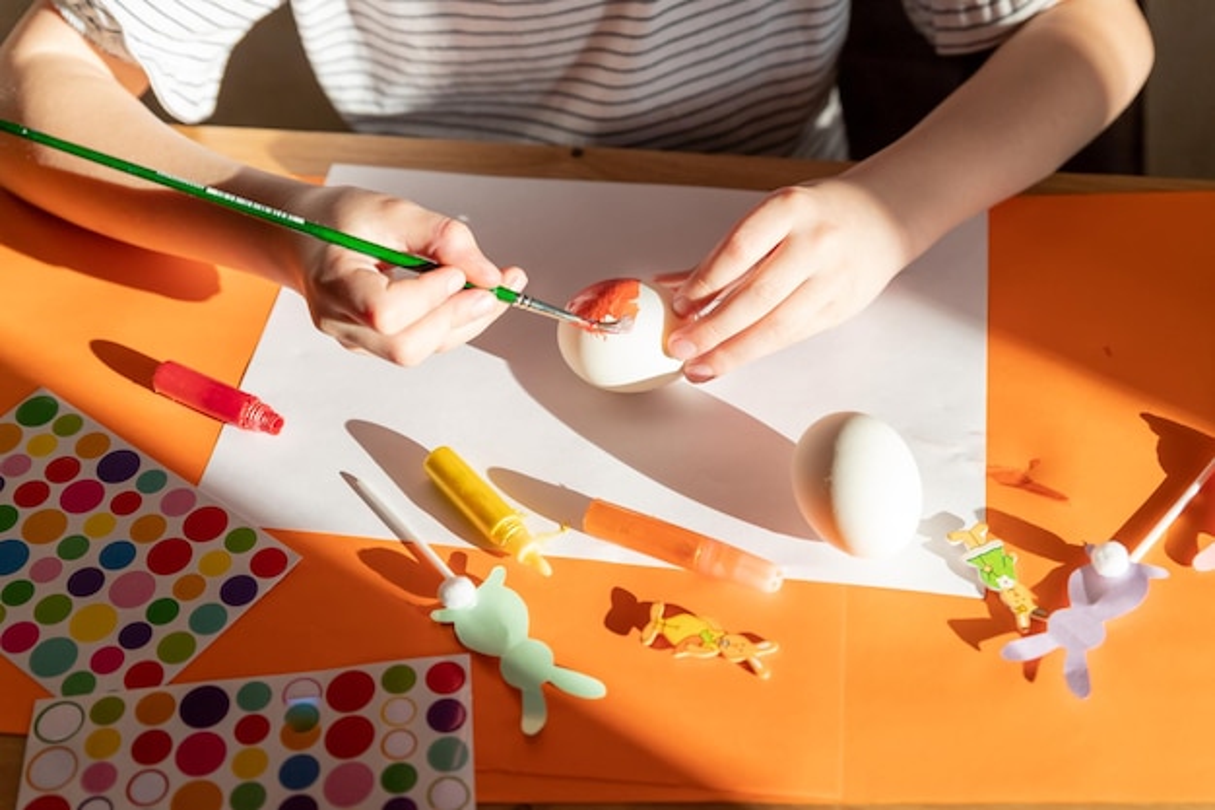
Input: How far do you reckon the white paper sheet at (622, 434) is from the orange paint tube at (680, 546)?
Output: ~6.6 centimetres
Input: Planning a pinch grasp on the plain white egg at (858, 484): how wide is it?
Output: ~4.5 centimetres
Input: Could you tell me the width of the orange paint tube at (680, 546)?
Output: ~1.4 centimetres
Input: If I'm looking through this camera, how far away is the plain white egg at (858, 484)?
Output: ~70.1 centimetres
